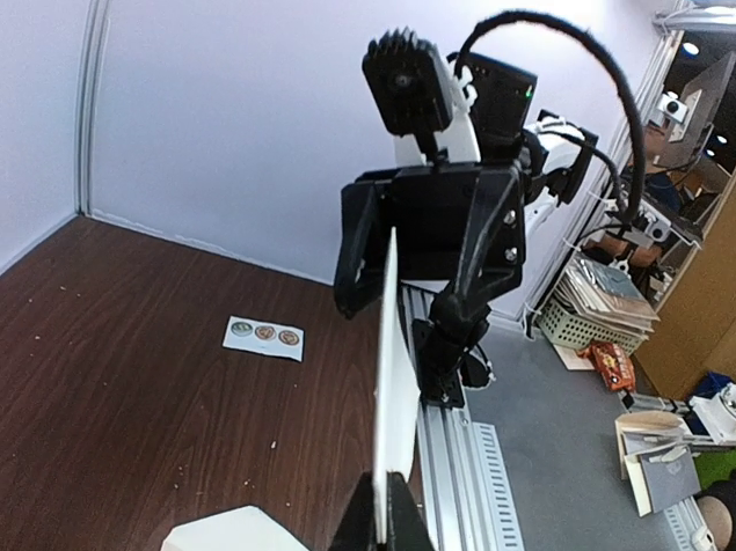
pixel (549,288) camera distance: 0.784 m
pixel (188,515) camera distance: 0.307 m
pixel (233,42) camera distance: 0.565 m
